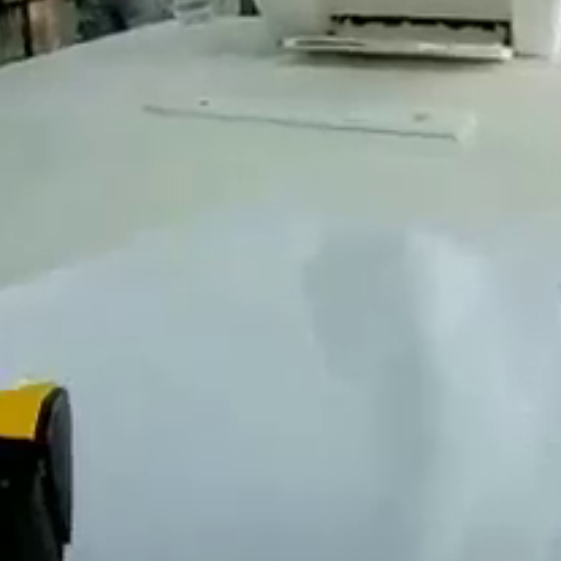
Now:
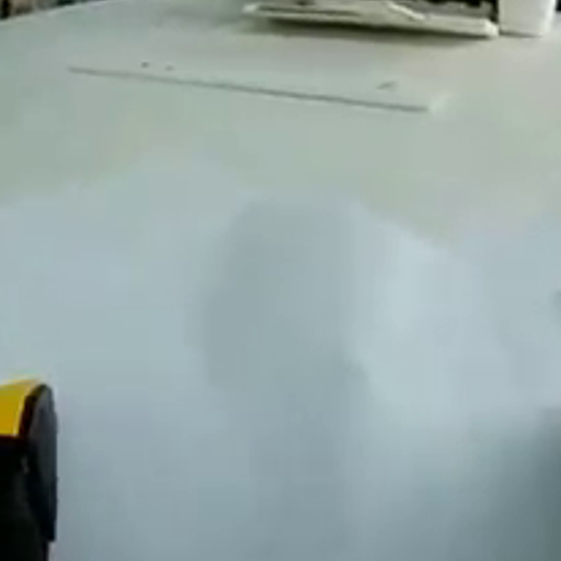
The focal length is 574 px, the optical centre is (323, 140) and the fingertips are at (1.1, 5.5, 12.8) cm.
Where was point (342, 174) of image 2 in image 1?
[392, 200]
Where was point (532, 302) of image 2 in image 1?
[550, 308]
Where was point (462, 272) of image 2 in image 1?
[489, 283]
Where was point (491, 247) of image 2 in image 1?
[515, 255]
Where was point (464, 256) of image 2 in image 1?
[493, 268]
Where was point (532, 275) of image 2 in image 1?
[552, 283]
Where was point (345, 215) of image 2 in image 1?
[385, 237]
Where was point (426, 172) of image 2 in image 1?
[459, 194]
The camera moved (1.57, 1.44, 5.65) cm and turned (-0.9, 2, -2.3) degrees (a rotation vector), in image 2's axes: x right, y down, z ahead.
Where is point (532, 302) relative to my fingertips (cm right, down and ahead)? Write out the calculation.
Match in image 1: (550, 308)
Lens distortion: too large to triangulate
Depth: about 15.8 cm
Right of the camera: about 6.2 cm
Down from the camera: about 4.8 cm
From the fingertips = (right, down, depth) - fingertips = (6.2, 4.8, 15.8) - (1.1, 5.5, 12.8) = (5.1, -0.7, 3.0) cm
Would the fingertips close on that exact spot? no
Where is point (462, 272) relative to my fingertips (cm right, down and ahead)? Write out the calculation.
Match in image 1: (489, 283)
Lens distortion: too large to triangulate
Depth: about 17.5 cm
Right of the camera: about 4.4 cm
Down from the camera: about 4.2 cm
From the fingertips = (right, down, depth) - fingertips = (4.4, 4.2, 17.5) - (1.1, 5.5, 12.8) = (3.3, -1.3, 4.7) cm
Would the fingertips close on that exact spot? no
